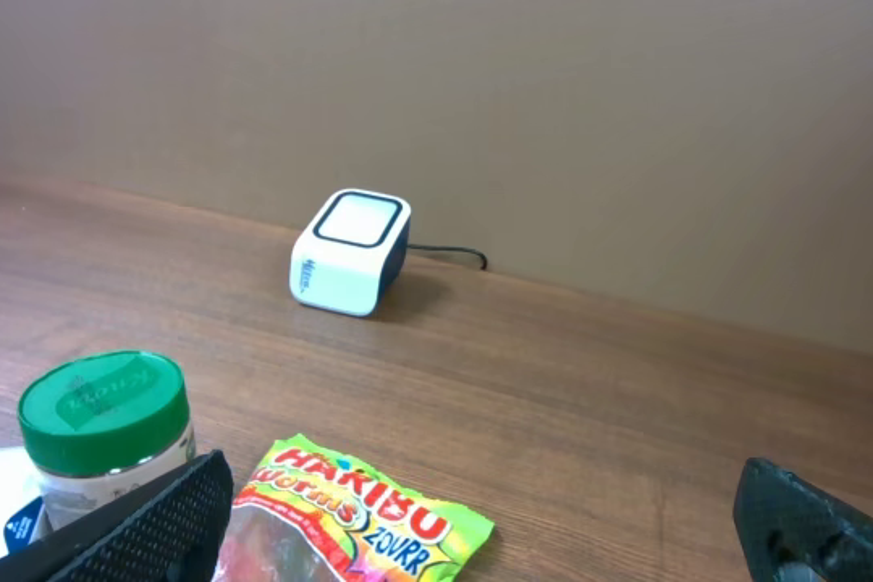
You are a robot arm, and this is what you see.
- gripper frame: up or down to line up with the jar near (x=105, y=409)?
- Down
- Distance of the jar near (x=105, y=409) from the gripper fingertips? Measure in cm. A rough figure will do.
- Roughly 22 centimetres
